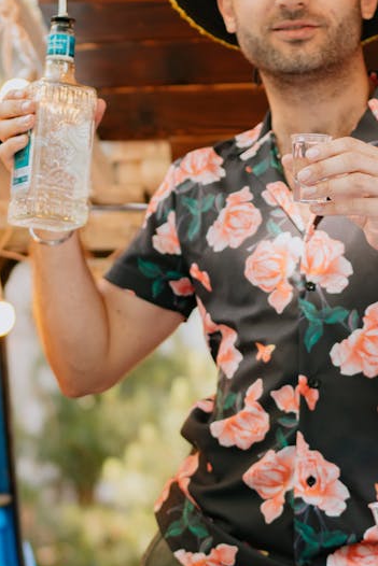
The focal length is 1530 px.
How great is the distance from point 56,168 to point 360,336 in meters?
0.66

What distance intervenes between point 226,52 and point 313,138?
2.05 meters

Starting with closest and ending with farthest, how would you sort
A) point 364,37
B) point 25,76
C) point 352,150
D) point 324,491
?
point 352,150, point 324,491, point 364,37, point 25,76

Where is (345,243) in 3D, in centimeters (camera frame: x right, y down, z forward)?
(30, -8, 294)

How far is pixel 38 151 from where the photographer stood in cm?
255

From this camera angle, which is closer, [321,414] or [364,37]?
[321,414]

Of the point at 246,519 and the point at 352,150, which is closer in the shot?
the point at 352,150

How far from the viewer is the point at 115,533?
13769 mm

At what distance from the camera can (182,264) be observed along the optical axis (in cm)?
326

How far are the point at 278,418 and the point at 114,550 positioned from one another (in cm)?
1112

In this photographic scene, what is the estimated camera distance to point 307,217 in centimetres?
301

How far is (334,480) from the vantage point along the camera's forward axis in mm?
2806

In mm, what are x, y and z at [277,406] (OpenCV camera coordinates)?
(167, 233, 2899)

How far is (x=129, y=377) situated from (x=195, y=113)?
365 inches

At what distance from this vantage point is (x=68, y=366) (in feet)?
10.7

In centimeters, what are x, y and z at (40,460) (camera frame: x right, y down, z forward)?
(-138, 165, 1425)

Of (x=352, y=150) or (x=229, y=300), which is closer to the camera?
(x=352, y=150)

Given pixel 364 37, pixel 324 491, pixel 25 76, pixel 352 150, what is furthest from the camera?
pixel 25 76

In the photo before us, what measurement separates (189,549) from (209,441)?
0.21 meters

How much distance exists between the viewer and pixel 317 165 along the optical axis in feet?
7.77

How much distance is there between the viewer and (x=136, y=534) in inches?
537

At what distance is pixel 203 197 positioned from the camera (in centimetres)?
319

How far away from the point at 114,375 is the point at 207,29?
0.89m
